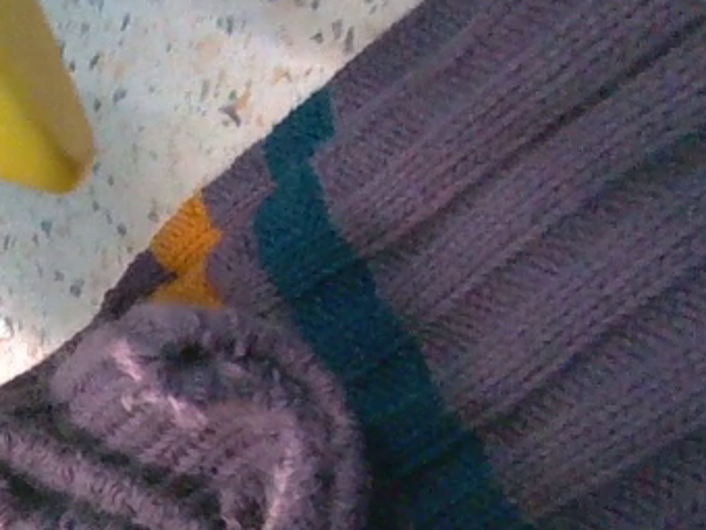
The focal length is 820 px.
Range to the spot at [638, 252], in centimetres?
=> approx. 7.6 cm
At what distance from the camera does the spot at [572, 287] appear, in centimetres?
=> approx. 7.8 cm
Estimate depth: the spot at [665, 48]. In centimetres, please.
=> approx. 7.6 cm
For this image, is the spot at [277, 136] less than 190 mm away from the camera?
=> yep
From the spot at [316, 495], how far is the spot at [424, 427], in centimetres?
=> approx. 1.6 cm
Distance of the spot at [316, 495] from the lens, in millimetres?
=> approx. 68 mm
